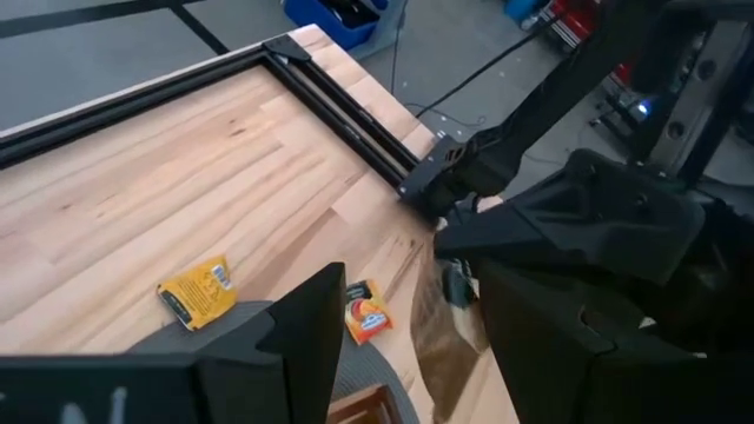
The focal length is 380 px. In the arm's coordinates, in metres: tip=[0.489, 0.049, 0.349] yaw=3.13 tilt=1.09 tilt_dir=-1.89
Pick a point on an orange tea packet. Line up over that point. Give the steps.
Orange tea packet: at (368, 317)
Spot straight below the gripper: below the image
Error right in the image ≈ 0.155 m
Error up in the image ≈ 0.141 m
Image right, in the arm's axes = (cos(yaw), sin(yaw)) = (cos(3.13), sin(3.13)) = (-1.000, 0.012)
Image up, in the arm's axes = (-sin(yaw), cos(yaw)) = (-0.012, -1.000)
Move = error right × image right + error up × image up = 0.155 × (-1.000, 0.012) + 0.141 × (-0.012, -1.000) = (-0.157, -0.139) m
New position = tip + move = (0.489, 0.049) + (-0.157, -0.139) = (0.332, -0.090) m
Length of the move = √((-0.157)² + (-0.139)²) = 0.210 m
Lined up to begin with (within 0.02 m)? 0.210 ≥ 0.02, so no
